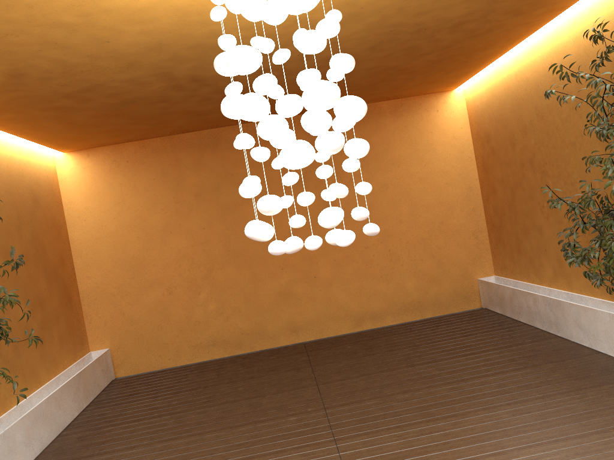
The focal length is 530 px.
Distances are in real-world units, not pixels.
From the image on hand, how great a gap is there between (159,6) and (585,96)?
12.1 ft

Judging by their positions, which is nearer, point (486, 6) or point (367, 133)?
point (486, 6)

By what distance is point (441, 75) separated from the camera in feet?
20.4

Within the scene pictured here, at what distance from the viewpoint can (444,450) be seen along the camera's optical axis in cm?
340

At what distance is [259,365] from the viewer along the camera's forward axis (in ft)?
20.6

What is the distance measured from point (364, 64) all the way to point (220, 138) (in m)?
2.55

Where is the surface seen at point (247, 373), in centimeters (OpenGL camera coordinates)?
(-67, -162, -601)

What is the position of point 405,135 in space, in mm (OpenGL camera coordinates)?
(1327, 1286, -7197)

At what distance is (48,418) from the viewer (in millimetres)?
4909

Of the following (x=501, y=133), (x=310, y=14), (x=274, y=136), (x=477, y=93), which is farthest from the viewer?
(x=477, y=93)

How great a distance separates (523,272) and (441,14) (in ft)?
11.8

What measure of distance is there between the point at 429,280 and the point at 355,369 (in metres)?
2.28

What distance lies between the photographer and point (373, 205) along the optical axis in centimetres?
718

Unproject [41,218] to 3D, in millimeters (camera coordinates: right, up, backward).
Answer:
(-3064, 135, -6140)

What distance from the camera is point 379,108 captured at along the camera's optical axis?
717 cm

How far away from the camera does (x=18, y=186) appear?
18.7ft

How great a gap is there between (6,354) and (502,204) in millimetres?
5715

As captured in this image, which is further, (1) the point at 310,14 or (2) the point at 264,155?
(1) the point at 310,14

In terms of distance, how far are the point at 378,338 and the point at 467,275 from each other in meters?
1.66

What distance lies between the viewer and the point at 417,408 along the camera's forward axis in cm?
415

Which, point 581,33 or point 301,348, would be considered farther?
point 301,348

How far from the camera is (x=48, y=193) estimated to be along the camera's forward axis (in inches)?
255

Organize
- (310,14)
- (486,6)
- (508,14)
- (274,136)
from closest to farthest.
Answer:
(274,136)
(310,14)
(486,6)
(508,14)
